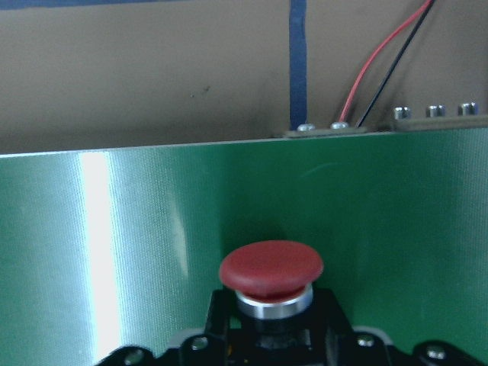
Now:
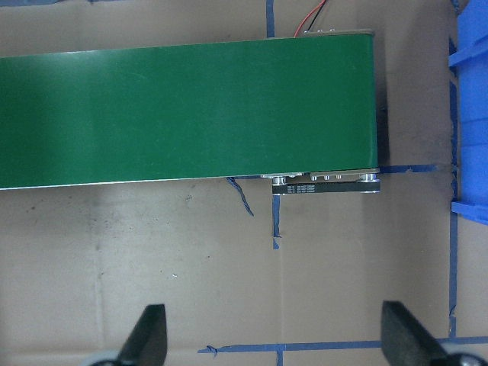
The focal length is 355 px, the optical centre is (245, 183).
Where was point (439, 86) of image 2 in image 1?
out of view
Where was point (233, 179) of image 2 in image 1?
out of view
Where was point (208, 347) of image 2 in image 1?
out of view
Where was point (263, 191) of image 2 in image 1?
out of view
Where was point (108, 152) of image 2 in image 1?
out of view
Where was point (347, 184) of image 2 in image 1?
out of view
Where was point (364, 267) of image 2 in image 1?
out of view
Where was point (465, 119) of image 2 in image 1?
out of view
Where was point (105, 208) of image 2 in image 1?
out of view
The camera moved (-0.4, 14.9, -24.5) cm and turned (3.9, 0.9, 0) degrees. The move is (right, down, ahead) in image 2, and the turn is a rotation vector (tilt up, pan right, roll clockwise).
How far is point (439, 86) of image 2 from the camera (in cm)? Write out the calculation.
Same point in image 1: out of view, so can't triangulate
Depth by eye ≈ 46.5 cm
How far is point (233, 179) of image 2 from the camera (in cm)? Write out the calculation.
Same point in image 1: out of view, so can't triangulate
Depth by eye ≈ 47.7 cm
